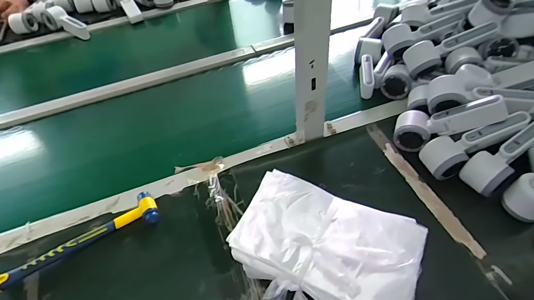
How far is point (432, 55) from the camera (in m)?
0.604
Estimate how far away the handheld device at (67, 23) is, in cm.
97.3
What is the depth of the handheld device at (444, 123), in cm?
54.7
